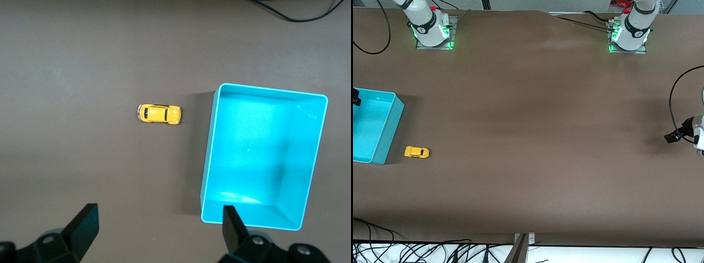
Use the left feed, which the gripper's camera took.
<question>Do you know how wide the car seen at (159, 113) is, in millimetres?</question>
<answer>42 millimetres</answer>
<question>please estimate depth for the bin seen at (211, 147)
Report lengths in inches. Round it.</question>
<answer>18 inches</answer>
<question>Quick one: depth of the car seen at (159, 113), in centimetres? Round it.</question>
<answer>53 centimetres</answer>
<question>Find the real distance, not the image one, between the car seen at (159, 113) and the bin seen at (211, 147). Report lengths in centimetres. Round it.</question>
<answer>16 centimetres</answer>
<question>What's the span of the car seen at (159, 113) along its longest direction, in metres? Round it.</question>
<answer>0.11 metres</answer>
